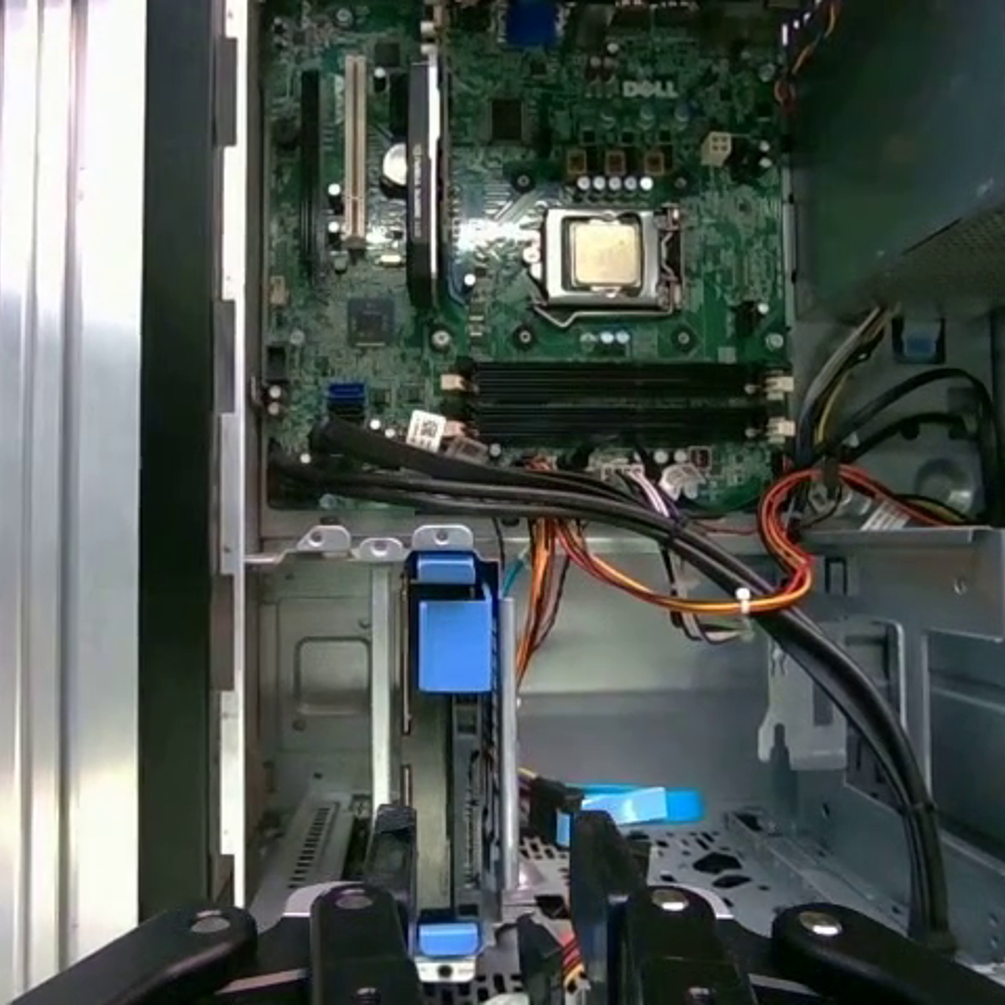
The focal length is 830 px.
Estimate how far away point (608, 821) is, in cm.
14.2
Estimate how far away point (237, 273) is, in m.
0.23
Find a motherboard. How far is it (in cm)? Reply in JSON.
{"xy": [524, 193], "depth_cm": 38.8}
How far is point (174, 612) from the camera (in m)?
0.22
